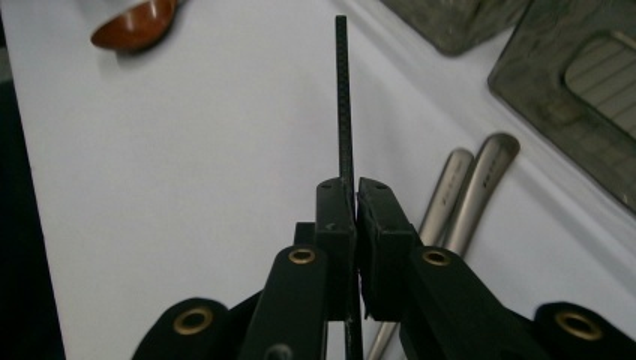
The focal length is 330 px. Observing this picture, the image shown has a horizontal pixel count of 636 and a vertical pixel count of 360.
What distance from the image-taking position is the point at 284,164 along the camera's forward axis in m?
0.18

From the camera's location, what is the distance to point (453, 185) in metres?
0.17

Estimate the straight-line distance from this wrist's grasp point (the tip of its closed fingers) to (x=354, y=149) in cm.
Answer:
7.8

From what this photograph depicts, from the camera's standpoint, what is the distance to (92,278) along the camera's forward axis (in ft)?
0.54

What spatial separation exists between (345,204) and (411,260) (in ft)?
0.08

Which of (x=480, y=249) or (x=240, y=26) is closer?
(x=480, y=249)

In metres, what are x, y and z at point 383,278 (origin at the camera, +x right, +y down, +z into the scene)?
(0.015, 0.022, 0.074)

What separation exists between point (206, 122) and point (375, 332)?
0.15 metres

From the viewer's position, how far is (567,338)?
0.165 ft

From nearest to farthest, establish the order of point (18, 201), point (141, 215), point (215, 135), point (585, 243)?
1. point (585, 243)
2. point (141, 215)
3. point (215, 135)
4. point (18, 201)

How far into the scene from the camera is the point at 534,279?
14.5cm

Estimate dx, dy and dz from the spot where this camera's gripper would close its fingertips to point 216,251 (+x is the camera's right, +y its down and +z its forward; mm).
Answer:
(-60, 30, 52)

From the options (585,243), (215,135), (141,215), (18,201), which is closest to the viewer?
(585,243)

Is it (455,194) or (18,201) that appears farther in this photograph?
(18,201)

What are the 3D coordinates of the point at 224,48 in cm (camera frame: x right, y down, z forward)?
(-6.7, -9.5, 23.5)

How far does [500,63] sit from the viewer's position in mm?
180

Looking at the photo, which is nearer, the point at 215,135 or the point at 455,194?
the point at 455,194

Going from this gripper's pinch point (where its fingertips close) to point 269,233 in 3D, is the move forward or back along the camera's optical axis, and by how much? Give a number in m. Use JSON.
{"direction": "forward", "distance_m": 0.055}

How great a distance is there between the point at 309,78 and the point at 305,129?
0.134ft

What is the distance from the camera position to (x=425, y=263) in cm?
6.7

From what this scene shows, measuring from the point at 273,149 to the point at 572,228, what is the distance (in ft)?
0.52

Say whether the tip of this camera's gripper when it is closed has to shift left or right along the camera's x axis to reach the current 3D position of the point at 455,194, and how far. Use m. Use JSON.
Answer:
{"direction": "right", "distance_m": 0.061}

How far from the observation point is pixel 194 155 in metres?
0.19

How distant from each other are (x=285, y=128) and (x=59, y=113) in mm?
159

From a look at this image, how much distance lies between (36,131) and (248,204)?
0.16 metres

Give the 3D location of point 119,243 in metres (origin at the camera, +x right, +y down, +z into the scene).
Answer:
(-0.105, 0.034, 0.171)

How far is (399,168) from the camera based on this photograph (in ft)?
0.58
